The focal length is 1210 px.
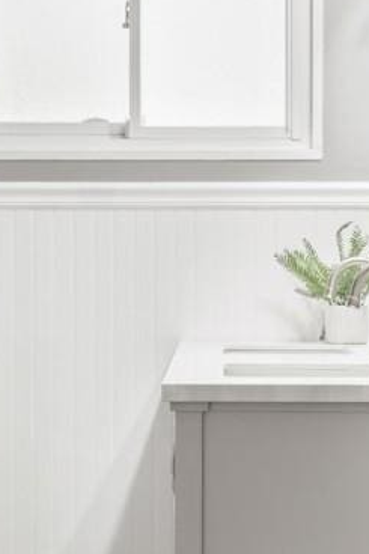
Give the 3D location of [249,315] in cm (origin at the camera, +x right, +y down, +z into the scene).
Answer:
(18, 11, 336)

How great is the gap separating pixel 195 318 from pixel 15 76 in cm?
86

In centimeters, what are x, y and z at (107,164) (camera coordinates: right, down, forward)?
(-21, -31, 337)

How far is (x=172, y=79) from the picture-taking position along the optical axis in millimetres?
3417

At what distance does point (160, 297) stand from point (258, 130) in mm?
543

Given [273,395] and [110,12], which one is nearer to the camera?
[273,395]

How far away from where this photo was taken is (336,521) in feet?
7.49

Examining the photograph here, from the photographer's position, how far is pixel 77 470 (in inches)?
131

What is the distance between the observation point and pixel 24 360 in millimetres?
3352

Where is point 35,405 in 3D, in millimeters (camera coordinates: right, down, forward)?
(-410, 354, 3347)

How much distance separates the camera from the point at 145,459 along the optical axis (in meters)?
3.34

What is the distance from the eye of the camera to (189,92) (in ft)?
11.2

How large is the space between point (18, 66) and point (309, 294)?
41.2 inches

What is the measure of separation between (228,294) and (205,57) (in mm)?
677

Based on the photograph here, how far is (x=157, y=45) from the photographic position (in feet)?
11.2

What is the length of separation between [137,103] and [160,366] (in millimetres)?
739

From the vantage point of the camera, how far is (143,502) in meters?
3.33

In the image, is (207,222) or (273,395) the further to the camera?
(207,222)

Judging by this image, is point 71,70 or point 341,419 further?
point 71,70

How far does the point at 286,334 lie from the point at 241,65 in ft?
2.55

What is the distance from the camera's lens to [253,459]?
89.9 inches
